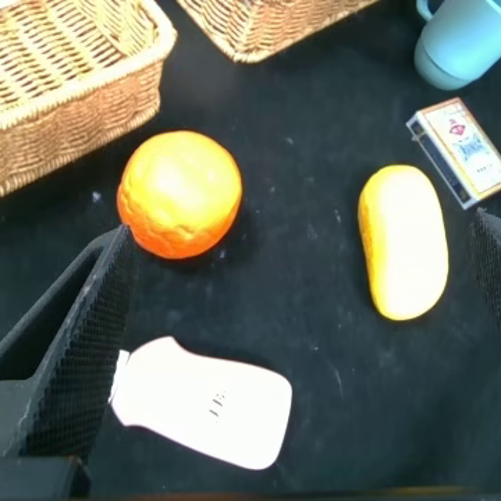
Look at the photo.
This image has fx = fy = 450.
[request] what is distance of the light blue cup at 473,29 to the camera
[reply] 392 millimeters.
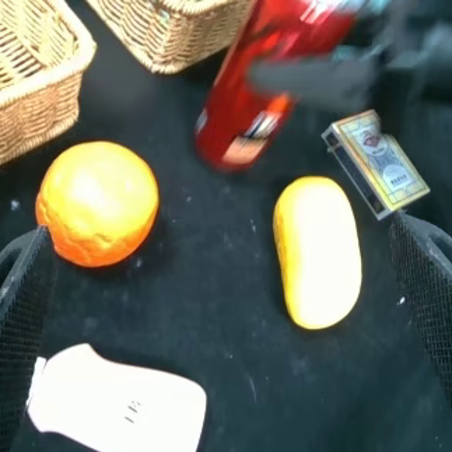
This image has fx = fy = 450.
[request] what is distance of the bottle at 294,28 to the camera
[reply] 255 millimeters.
